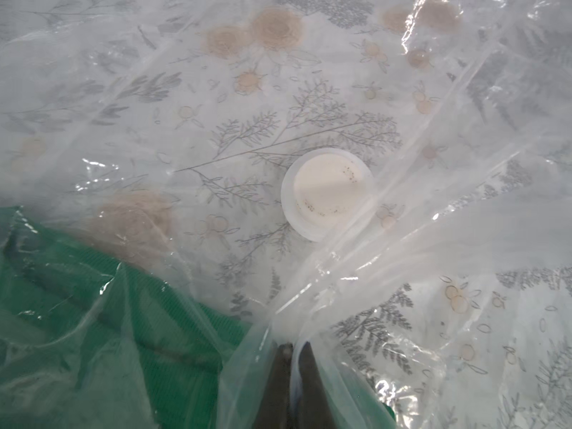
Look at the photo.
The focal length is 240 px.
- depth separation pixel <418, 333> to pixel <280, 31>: 49 mm
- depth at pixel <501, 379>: 128 mm
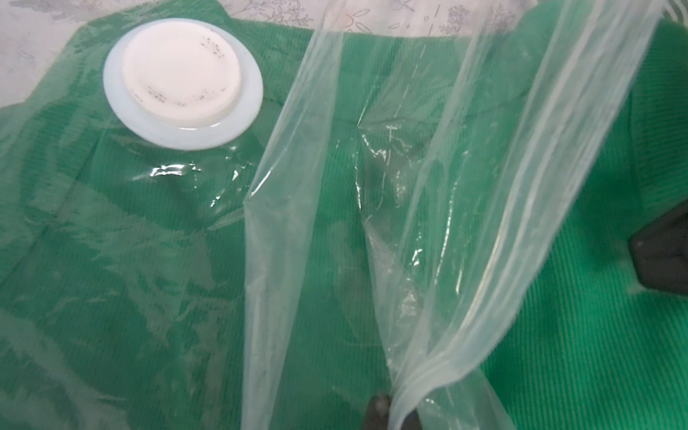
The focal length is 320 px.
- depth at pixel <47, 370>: 123 mm
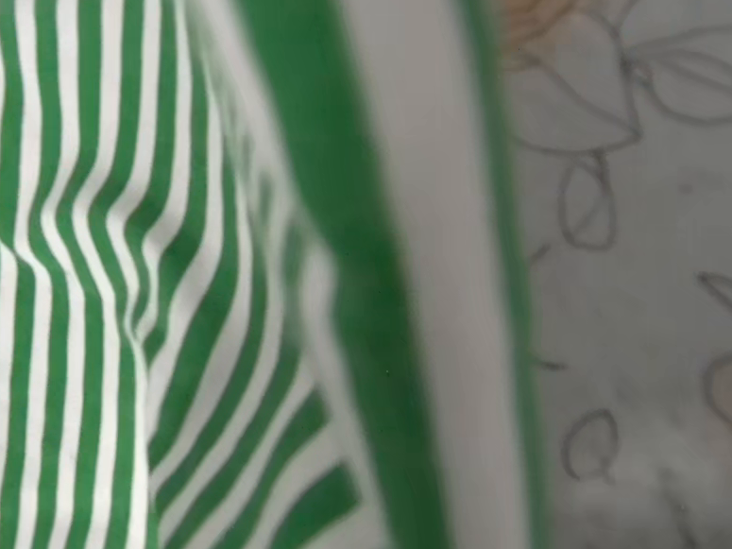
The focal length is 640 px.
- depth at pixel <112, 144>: 114 mm
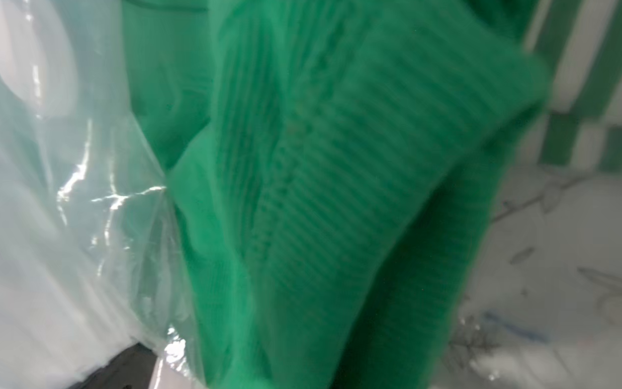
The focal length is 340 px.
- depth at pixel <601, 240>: 69 mm
